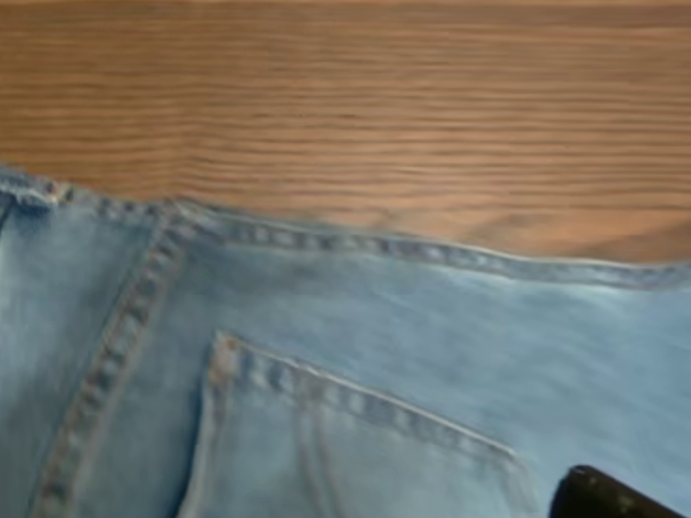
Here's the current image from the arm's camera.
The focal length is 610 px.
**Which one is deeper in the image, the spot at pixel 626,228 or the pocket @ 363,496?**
The spot at pixel 626,228 is the farther one.

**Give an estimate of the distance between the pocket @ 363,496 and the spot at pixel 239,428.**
My estimate is 5.2 centimeters.

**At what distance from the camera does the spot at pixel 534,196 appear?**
Roughly 25.4 centimeters from the viewpoint.

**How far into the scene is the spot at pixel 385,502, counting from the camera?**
I'd say 22.5 centimeters.

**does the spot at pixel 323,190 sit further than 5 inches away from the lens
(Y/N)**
Y

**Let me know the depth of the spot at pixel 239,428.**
22.1 centimeters or so.

